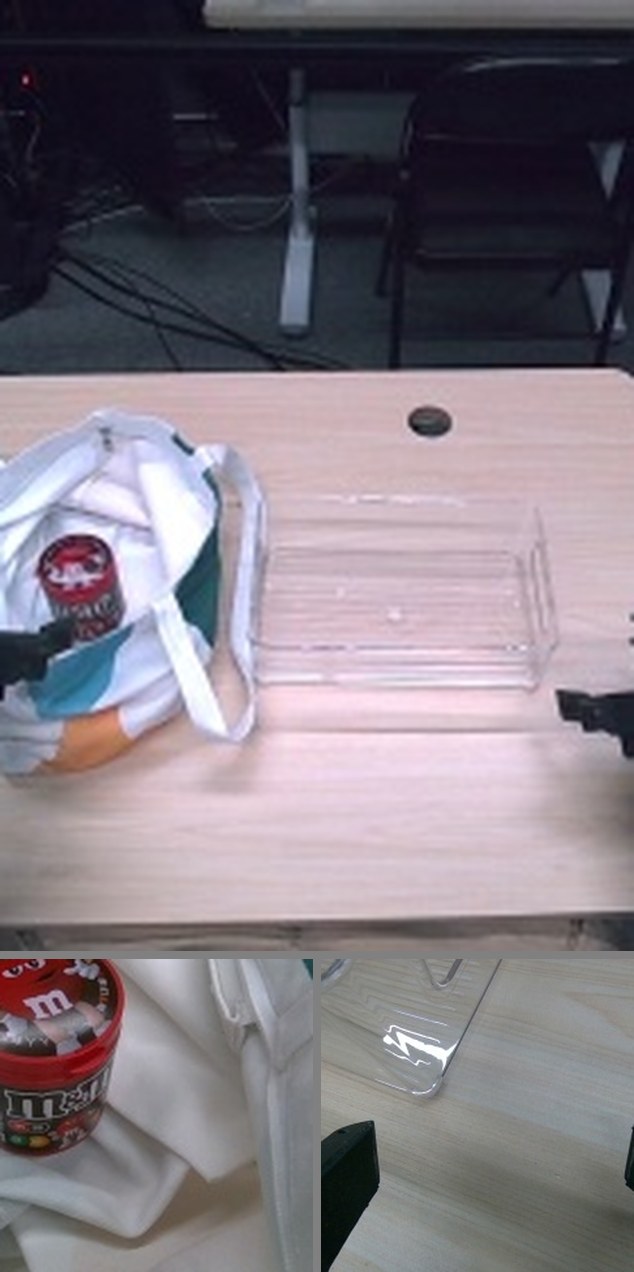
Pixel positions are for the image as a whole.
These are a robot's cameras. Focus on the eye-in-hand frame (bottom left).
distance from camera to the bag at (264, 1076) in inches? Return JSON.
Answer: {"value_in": 7.2}
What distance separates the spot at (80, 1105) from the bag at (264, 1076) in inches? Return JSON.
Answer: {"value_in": 2.7}
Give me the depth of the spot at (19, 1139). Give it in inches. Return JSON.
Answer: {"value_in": 8.0}
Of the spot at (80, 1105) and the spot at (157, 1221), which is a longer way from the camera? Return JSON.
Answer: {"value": "spot at (157, 1221)"}
